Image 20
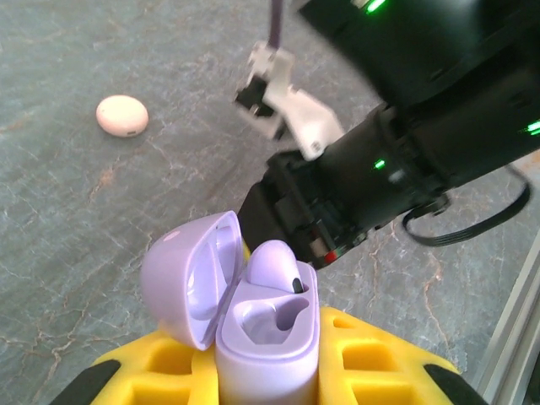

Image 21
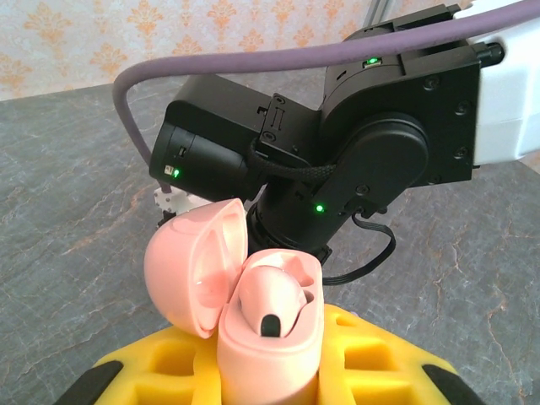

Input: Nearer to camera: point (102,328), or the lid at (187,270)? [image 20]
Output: The lid at (187,270)
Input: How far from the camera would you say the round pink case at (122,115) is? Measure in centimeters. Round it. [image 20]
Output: Around 33 cm
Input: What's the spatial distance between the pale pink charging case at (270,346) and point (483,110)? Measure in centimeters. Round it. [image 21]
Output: Around 13 cm
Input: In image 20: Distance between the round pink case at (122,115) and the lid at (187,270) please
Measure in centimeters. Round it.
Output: Around 32 cm
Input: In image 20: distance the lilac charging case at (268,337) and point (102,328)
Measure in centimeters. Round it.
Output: Around 21 cm
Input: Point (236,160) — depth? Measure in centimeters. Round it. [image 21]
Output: Around 18 cm
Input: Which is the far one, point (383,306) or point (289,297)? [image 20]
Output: Point (383,306)
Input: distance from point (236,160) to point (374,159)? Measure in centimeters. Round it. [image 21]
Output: Around 8 cm
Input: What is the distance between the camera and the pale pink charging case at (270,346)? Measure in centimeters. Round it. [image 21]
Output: Around 6 cm
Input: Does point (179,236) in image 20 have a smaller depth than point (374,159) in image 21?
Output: Yes
